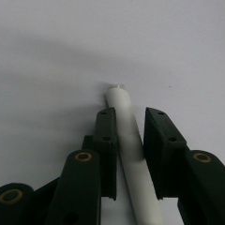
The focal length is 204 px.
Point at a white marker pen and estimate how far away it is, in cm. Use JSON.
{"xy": [125, 110], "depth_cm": 9.9}
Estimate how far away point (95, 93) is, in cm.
12.0
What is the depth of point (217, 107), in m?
0.16
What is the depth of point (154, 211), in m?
0.09
